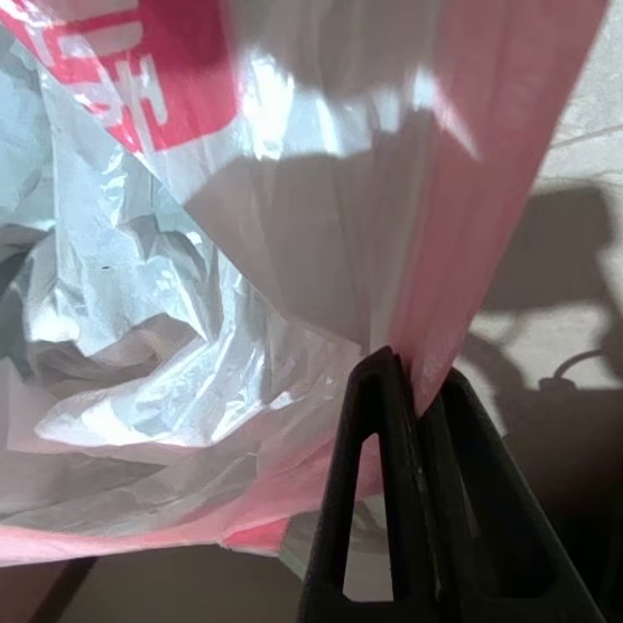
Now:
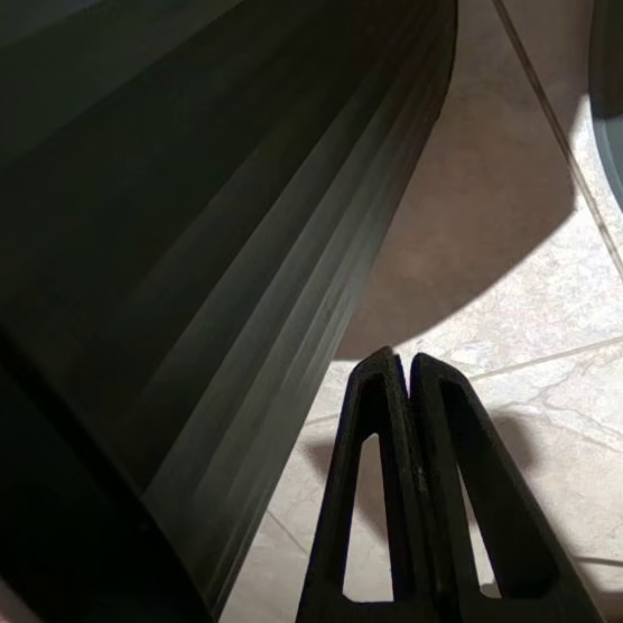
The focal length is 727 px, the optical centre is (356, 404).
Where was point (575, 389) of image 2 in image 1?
out of view
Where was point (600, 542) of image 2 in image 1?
out of view
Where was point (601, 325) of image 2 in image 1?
out of view
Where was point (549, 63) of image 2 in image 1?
out of view
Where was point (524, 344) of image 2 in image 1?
out of view
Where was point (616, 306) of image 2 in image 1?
out of view
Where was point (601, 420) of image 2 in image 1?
out of view
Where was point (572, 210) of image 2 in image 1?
out of view
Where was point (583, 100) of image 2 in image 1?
out of view
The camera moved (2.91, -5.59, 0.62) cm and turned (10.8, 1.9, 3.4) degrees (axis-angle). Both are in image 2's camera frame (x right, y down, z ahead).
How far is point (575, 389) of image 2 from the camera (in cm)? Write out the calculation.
Match in image 1: out of view, so can't triangulate
Depth ≈ 38.1 cm
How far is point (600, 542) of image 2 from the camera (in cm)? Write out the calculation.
Match in image 1: out of view, so can't triangulate
Depth ≈ 45.3 cm
